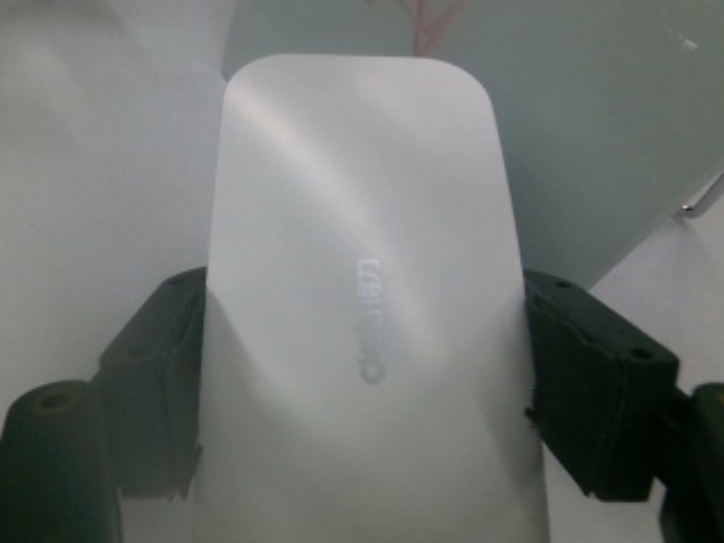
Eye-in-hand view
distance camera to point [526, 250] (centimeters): 14
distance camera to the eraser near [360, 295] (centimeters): 9
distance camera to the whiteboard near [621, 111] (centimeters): 12
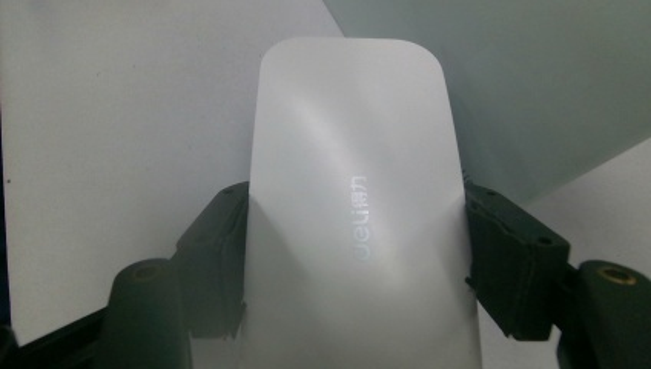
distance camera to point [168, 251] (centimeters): 14
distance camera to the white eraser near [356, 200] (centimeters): 9
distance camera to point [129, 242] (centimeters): 14
